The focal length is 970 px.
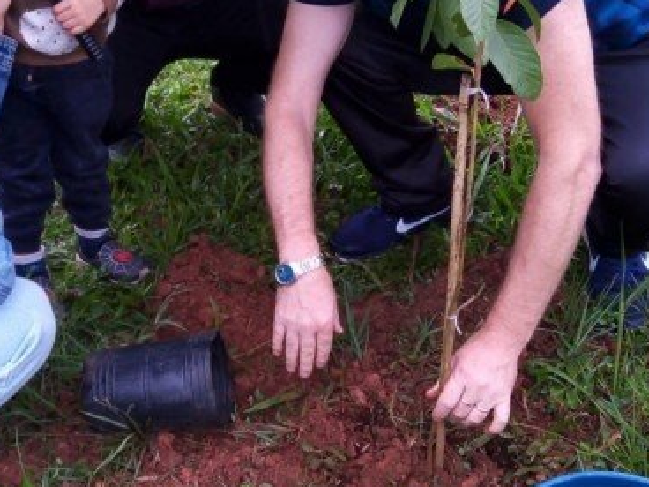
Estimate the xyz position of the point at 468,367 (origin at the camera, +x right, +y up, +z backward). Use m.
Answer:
(0.26, -0.23, -1.79)

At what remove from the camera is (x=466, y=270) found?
2.59m

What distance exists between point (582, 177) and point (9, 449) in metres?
1.42

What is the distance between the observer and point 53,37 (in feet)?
7.40

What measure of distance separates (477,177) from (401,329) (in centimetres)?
56

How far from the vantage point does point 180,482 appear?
2147 mm

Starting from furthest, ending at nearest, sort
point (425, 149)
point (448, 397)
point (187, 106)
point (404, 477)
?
point (187, 106), point (425, 149), point (404, 477), point (448, 397)

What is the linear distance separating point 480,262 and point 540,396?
17.3 inches

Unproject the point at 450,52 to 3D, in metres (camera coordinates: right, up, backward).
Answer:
(0.30, 0.46, -2.34)

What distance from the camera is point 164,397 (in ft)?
7.00

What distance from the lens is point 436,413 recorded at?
1828 millimetres

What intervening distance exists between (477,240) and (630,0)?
2.39 feet

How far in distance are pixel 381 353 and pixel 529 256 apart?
26.2 inches

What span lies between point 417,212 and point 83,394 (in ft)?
3.29

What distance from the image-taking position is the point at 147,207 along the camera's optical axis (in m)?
2.85

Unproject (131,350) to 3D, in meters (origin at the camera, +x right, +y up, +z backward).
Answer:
(-0.45, -0.25, -2.21)

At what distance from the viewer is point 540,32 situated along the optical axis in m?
1.71

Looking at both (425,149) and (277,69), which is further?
(425,149)

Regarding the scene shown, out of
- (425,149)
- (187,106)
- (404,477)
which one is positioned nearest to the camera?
(404,477)

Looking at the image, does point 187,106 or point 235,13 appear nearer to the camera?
point 235,13

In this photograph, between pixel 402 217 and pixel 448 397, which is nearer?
pixel 448 397

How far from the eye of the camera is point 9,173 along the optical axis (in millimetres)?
2437

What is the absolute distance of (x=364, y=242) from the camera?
264cm
